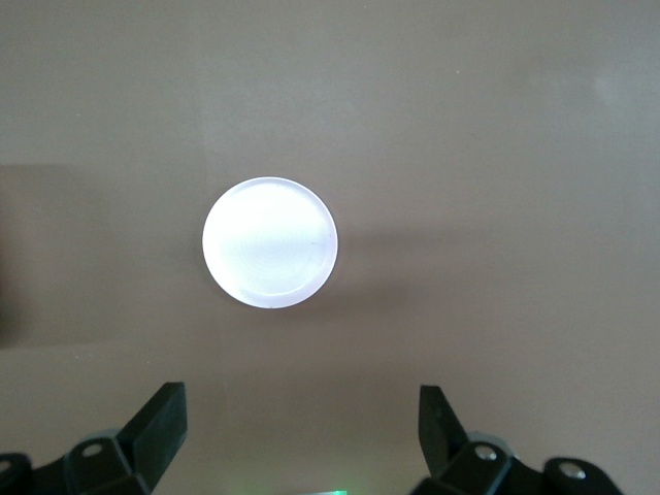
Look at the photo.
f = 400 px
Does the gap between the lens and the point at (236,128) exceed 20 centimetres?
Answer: Yes
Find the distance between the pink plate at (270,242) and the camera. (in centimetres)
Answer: 56.7 centimetres
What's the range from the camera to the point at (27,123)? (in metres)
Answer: 0.518 metres
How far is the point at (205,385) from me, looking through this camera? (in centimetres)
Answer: 61.0 centimetres
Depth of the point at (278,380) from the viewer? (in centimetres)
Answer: 61.5 centimetres
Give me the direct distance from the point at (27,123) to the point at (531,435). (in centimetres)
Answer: 88.7 centimetres
